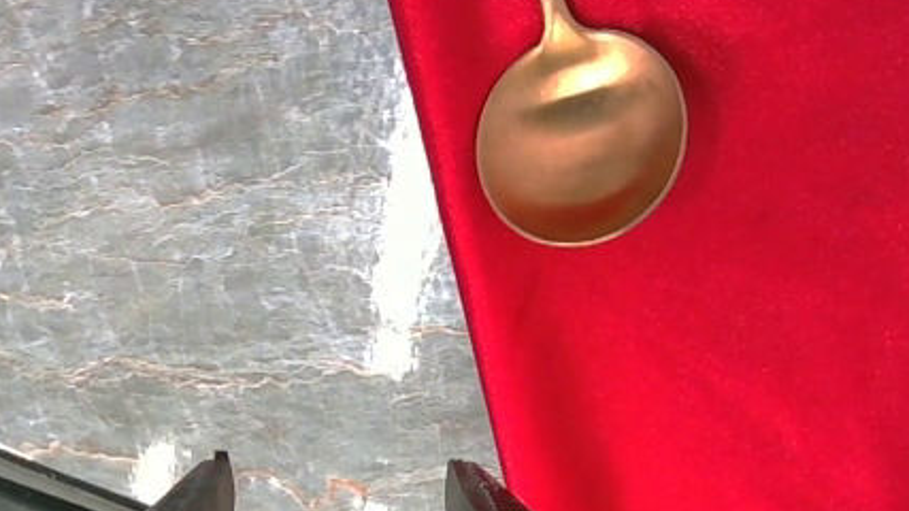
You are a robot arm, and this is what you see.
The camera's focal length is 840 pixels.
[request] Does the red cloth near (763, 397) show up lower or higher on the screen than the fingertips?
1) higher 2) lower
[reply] 1
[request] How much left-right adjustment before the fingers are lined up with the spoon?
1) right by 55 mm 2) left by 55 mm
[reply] 1
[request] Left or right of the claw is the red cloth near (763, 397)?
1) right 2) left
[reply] 1
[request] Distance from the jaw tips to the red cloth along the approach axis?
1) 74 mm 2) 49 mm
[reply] 2
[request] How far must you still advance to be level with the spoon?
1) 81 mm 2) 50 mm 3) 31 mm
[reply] 1
